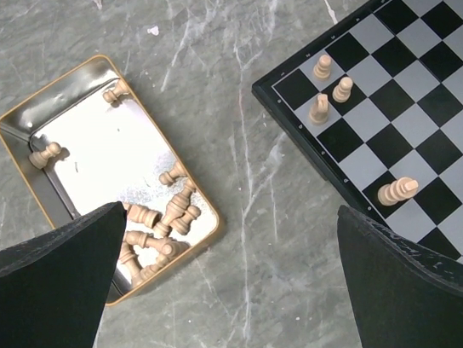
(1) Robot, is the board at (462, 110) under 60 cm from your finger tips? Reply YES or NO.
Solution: YES
